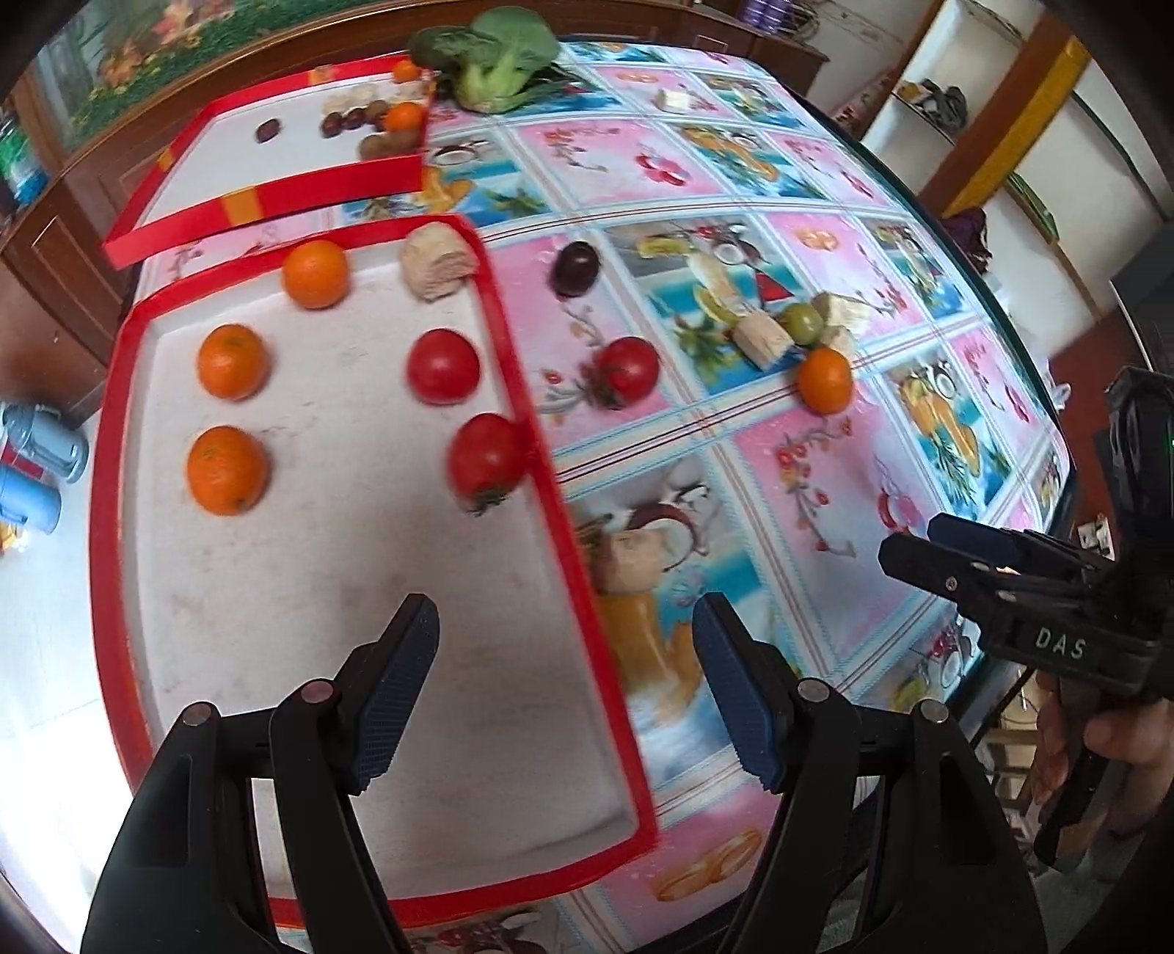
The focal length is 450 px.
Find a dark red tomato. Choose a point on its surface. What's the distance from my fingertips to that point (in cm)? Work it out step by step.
Where the fingertips would meet: pixel (563, 599), depth ~ 13.1 cm
Dark red tomato: pixel (442, 359), depth ~ 17.1 cm
Ahead = object depth - fingertip depth = 17.1 - 13.1 = 4.0 cm
Right of the fingertips ~ -4.8 cm
Down from the fingertips ~ -8.3 cm
Total distance = sqrt(ahead**2 + right**2 + down**2) = sqrt(4.0**2 + (-4.8)**2 + (-8.3)**2) = 10.4 cm
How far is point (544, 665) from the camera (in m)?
0.163
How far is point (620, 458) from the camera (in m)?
0.200
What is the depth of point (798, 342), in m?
0.229
